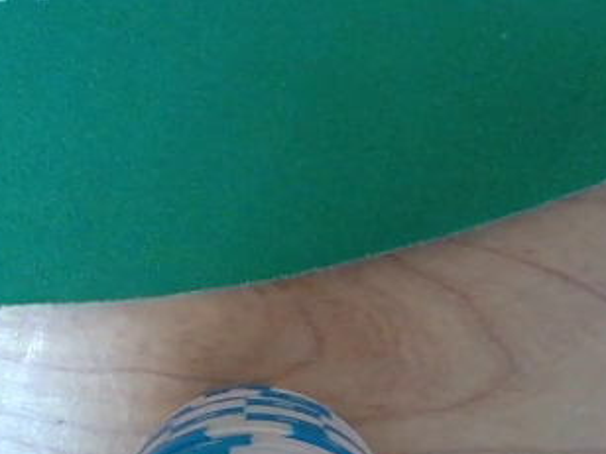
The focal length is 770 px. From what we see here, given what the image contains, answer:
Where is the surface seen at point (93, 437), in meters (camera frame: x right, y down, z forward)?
(-0.033, 0.033, 0.117)

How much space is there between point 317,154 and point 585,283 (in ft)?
0.14

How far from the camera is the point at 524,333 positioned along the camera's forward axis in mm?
117

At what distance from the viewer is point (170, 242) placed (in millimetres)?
111

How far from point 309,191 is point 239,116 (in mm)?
14

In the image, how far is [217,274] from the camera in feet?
0.37

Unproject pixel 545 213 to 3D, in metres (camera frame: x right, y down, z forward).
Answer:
(0.035, -0.002, 0.114)

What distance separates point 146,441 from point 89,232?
32 millimetres

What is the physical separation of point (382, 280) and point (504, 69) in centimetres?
3.4

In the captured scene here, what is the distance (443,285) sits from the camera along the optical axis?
0.379 feet

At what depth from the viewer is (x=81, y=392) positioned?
0.379ft

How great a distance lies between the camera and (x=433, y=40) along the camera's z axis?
108 millimetres

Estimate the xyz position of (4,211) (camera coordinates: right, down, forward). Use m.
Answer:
(-0.043, -0.002, 0.109)

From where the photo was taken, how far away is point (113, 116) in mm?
108

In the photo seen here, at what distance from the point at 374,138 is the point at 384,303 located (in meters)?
0.03

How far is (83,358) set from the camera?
11.5 centimetres

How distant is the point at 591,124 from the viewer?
0.363ft
